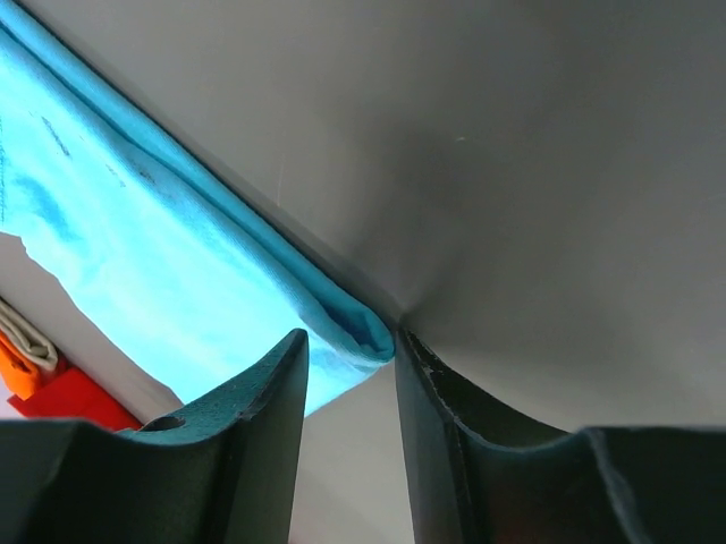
viewer distance to the spot at (135, 348) = 28 centimetres.
distant one of the spot at (284, 137), the spot at (152, 163) = The spot at (152, 163).
the spot at (162, 294) depth from viewpoint = 20 centimetres.
the spot at (482, 419) camera range = 8 centimetres.
the spot at (132, 52) depth from viewpoint = 14 centimetres.
the spot at (182, 288) range from camera = 19 centimetres.
